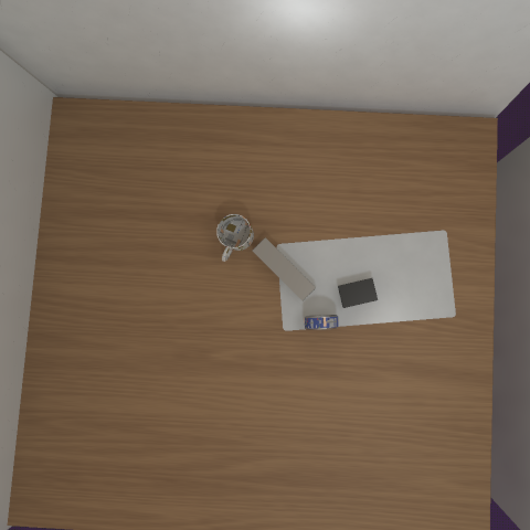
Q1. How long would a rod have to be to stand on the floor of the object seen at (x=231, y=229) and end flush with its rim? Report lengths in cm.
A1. 6.5

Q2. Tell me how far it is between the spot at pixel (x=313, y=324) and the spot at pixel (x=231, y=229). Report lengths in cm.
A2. 33.6

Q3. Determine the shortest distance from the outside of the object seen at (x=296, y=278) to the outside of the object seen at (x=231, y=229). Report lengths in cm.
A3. 1.8

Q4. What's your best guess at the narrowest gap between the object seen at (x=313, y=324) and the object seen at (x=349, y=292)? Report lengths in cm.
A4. 2.5

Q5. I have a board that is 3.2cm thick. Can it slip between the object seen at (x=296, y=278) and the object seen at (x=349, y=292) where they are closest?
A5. yes

